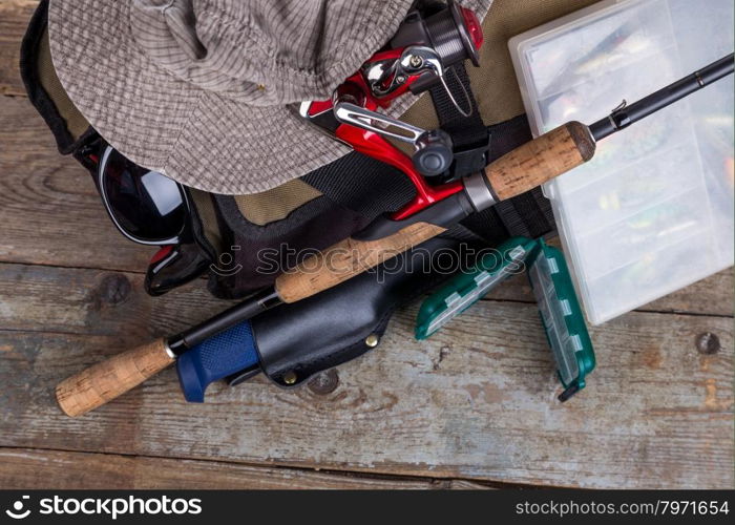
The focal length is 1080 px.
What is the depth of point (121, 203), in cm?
71.9
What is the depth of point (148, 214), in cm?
72.6
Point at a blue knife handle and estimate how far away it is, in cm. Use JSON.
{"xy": [216, 360], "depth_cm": 74.8}
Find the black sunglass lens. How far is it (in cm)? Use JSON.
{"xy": [142, 200], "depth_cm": 72.1}
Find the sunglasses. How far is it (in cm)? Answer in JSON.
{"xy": [148, 213], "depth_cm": 72.5}
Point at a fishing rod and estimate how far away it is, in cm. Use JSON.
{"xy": [382, 237], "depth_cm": 66.5}
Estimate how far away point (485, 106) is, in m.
0.718
